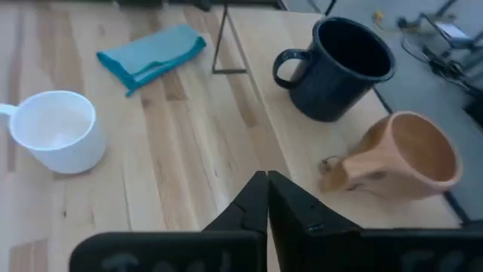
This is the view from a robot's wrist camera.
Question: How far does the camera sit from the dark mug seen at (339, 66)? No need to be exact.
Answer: approx. 25 centimetres

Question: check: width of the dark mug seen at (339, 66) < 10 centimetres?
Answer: yep

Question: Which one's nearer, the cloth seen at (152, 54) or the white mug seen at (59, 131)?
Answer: the white mug

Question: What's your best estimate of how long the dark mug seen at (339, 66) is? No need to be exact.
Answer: approx. 13 centimetres

